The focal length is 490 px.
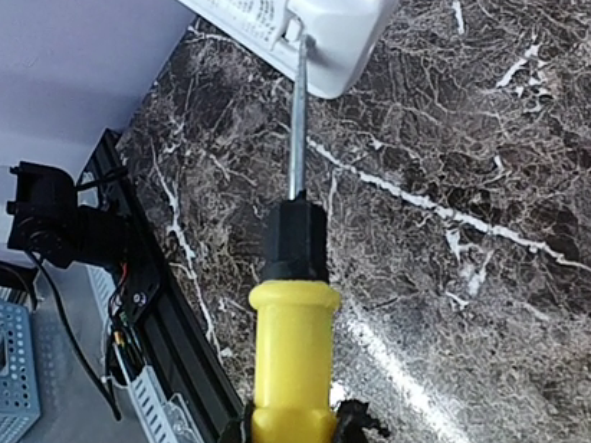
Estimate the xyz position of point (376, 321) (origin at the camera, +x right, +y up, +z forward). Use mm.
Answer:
(52, -65, 313)

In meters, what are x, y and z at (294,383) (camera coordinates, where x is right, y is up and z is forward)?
(0.000, -0.030, 0.088)

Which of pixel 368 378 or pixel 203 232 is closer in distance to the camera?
pixel 368 378

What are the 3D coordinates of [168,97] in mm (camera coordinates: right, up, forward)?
(-154, 150, 570)

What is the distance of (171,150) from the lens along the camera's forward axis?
0.533 m

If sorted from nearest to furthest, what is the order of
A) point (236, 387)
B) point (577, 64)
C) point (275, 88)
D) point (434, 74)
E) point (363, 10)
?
point (363, 10) → point (577, 64) → point (434, 74) → point (236, 387) → point (275, 88)

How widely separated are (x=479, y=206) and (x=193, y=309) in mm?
272

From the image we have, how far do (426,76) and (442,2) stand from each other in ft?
0.213

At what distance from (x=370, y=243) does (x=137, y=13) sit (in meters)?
0.456

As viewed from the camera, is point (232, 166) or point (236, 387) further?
point (232, 166)

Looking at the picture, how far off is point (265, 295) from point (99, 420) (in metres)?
0.508

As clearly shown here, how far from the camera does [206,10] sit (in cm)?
14.2

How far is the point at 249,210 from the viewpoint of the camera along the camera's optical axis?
419 millimetres

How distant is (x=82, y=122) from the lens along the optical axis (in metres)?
0.640

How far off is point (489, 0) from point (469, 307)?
0.212 meters

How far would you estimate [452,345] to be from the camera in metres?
0.274

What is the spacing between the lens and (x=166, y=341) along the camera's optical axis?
0.454 m

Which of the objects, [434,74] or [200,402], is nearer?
[434,74]

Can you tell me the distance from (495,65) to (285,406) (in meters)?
0.283

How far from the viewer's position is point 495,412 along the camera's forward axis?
9.70 inches

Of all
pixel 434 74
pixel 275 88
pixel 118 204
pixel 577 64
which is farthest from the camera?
pixel 118 204

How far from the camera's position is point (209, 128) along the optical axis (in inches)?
19.38

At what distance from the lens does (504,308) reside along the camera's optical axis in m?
0.259
